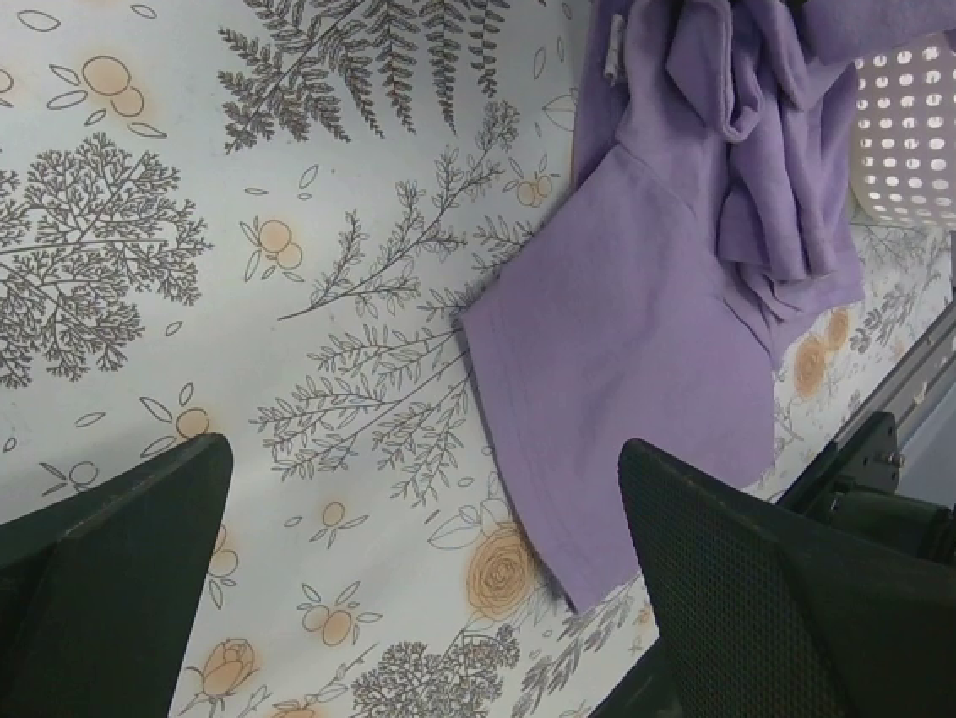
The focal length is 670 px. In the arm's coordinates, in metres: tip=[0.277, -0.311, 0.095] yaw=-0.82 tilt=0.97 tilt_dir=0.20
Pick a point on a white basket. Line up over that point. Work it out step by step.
White basket: pixel (917, 117)
Where the gripper would land: (280, 411)
Error right in the picture ≈ 0.331 m
Error up in the picture ≈ 0.133 m
Picture right, in the arm's axes = (cos(yaw), sin(yaw)) = (cos(-0.82), sin(-0.82)) = (0.682, -0.731)
Picture up, in the arm's axes = (-sin(yaw), cos(yaw)) = (0.731, 0.682)
Move = error right × picture right + error up × picture up = 0.331 × (0.682, -0.731) + 0.133 × (0.731, 0.682) = (0.323, -0.151) m
Goal = tip + move = (0.277, -0.311) + (0.323, -0.151) = (0.600, -0.462) m
Distance to move = √(0.323² + (-0.151)²) = 0.357 m
Already lined up (within 0.02 m)? 0.357 ≥ 0.02, so no
